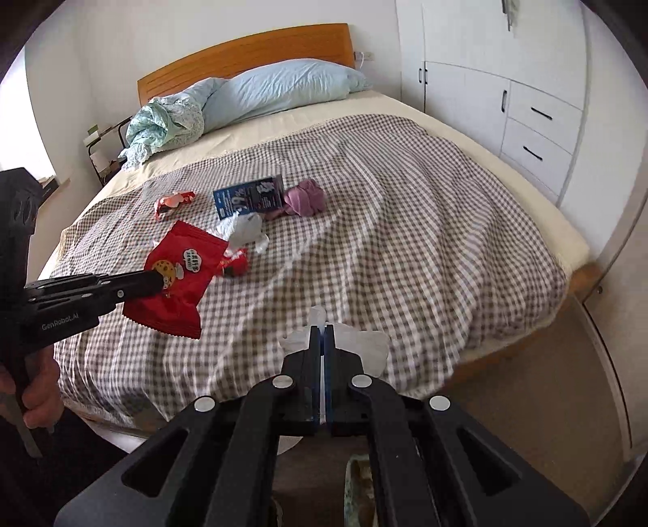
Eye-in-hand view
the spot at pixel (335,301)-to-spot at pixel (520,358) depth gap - 288 mm
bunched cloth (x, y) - (162,125)
